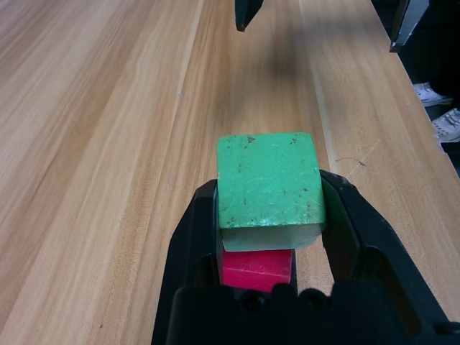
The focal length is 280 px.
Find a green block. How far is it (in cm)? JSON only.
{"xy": [272, 210], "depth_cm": 11.0}
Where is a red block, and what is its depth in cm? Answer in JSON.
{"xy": [248, 269], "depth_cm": 14.3}
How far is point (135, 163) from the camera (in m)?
0.242
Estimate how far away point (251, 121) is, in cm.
25.7
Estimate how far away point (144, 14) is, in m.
0.389
